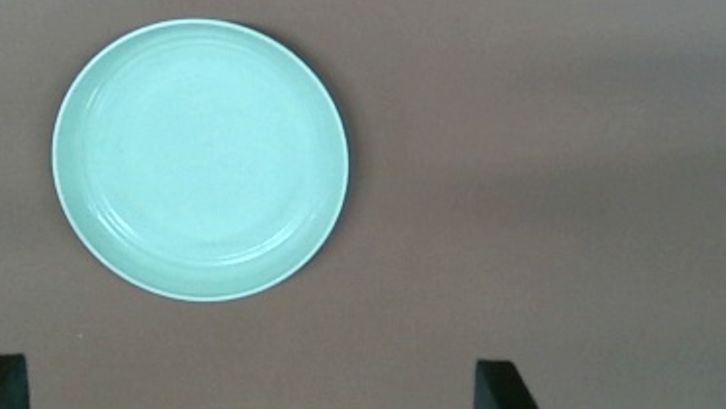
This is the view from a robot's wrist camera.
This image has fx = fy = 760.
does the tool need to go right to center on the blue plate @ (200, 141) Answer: No.
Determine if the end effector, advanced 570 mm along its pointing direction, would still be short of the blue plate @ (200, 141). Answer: No.
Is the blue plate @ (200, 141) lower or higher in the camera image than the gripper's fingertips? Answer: Higher.
